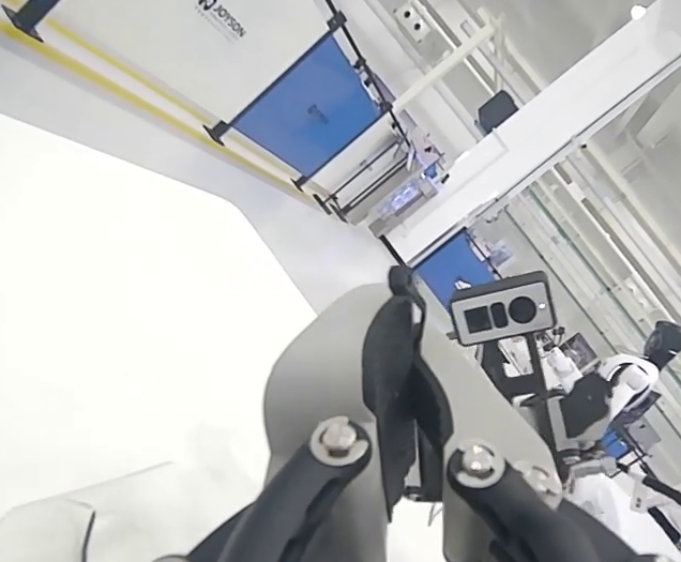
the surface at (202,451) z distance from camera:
379 millimetres
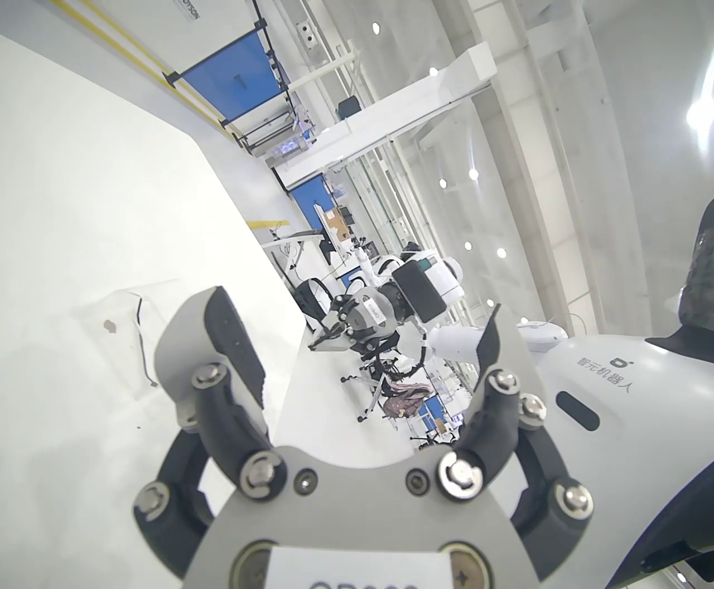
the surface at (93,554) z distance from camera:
141 millimetres
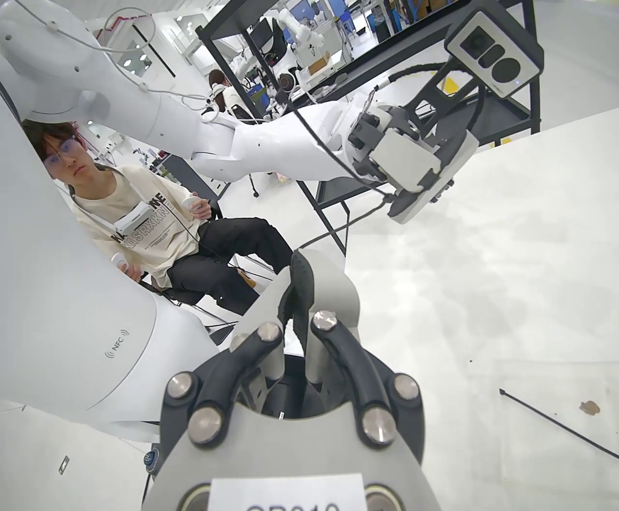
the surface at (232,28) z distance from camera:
622 millimetres
